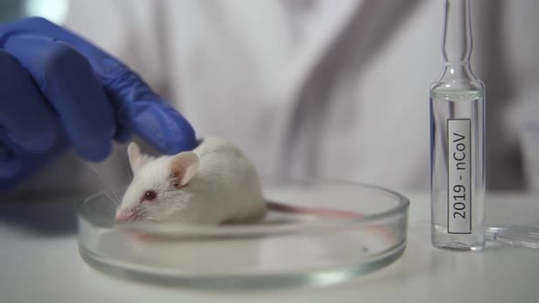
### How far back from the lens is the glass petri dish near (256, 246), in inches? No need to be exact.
Its depth is about 8 inches.

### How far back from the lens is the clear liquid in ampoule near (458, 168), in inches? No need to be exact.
Its depth is about 9 inches.

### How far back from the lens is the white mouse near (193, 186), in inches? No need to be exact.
Its depth is about 10 inches.

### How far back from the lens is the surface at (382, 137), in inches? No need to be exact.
Its depth is about 14 inches.

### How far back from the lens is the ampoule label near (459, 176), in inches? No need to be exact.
Its depth is about 9 inches.

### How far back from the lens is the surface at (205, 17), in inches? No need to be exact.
Its depth is about 14 inches.

